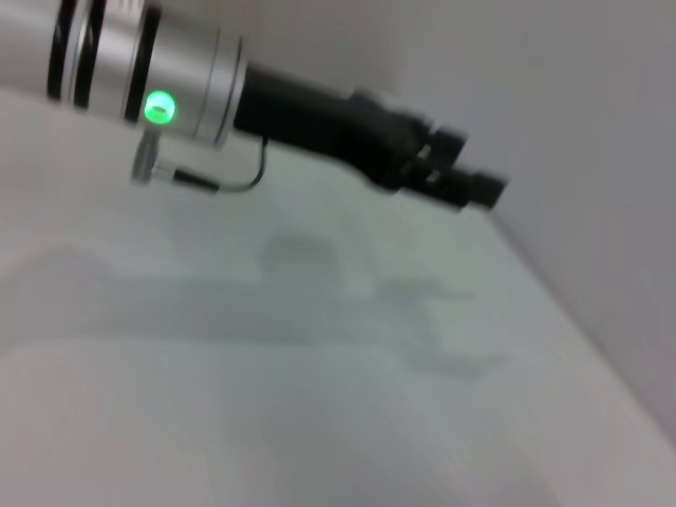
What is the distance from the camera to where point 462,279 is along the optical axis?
0.518 metres

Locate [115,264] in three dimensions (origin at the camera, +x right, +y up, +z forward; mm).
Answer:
(-163, -7, 456)

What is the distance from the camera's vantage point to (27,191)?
49.2cm

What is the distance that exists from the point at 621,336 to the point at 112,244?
382 mm

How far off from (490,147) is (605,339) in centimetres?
20.2

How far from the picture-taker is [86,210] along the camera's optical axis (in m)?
0.490

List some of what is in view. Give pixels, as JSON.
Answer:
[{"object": "green ring", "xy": [160, 106]}]

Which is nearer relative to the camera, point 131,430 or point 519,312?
point 131,430

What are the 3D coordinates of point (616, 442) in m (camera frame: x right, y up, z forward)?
(0.180, -0.125, 0.430)

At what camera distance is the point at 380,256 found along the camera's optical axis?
0.521m

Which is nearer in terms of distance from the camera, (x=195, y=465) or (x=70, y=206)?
(x=195, y=465)

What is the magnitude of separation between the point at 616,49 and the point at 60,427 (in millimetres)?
430

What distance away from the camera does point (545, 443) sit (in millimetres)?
417

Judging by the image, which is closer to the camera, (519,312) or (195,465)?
(195,465)

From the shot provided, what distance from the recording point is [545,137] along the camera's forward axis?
1.721 feet

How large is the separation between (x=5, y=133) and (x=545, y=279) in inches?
18.37

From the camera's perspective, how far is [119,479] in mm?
342

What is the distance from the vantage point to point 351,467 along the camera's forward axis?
0.375 meters
